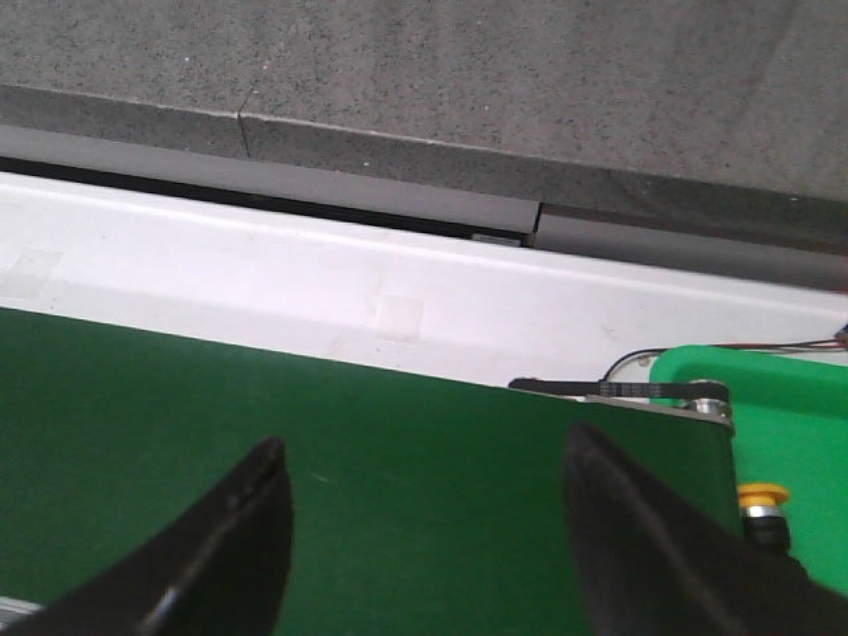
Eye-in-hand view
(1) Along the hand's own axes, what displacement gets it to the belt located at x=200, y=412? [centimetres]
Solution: left by 11.5 centimetres, down by 9.9 centimetres and forward by 19.7 centimetres
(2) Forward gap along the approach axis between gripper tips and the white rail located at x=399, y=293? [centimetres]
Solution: 34.1 centimetres
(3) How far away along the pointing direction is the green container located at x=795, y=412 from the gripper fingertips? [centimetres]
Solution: 26.1 centimetres
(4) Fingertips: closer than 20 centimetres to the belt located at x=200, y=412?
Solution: no
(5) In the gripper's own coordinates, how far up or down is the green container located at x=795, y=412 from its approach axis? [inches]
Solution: down by 5.4 inches
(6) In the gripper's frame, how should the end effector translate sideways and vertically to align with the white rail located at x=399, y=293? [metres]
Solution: left by 0.017 metres and down by 0.086 metres
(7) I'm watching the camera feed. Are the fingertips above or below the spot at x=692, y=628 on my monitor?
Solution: above
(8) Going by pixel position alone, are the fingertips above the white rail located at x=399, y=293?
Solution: no
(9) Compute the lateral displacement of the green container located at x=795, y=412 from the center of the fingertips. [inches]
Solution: right by 9.2 inches
